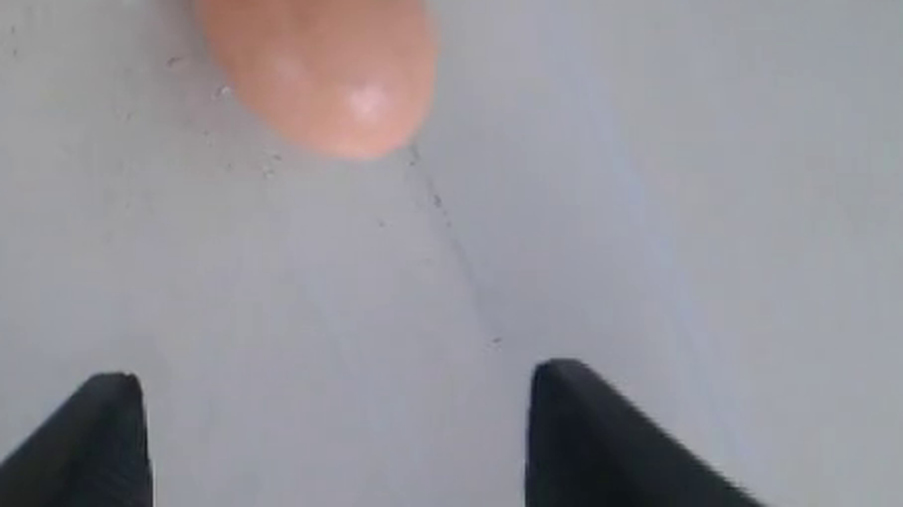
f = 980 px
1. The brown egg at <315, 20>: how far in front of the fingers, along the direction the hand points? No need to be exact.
About 0.07 metres
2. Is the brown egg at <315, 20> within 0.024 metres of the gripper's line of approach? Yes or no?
No
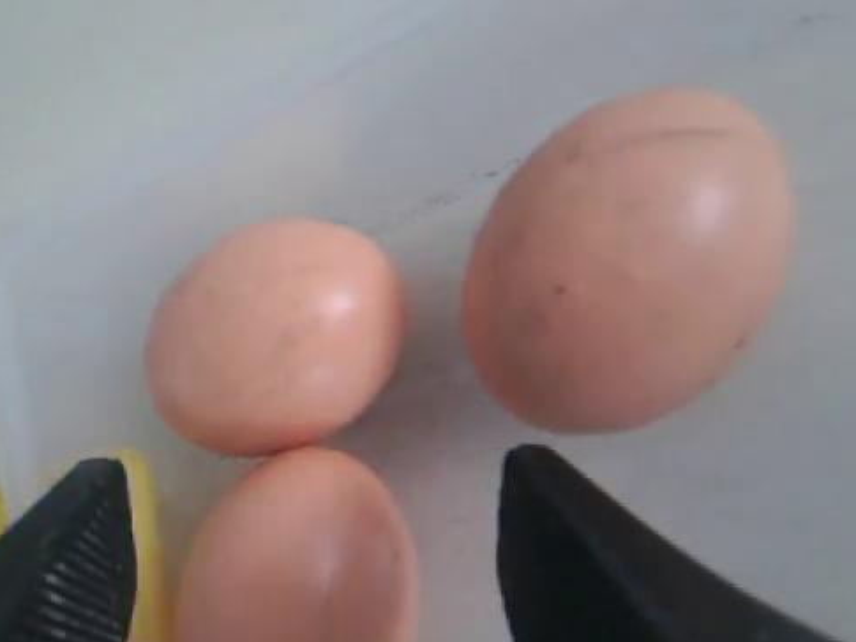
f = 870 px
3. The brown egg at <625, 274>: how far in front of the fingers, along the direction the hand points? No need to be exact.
About 0.01 metres
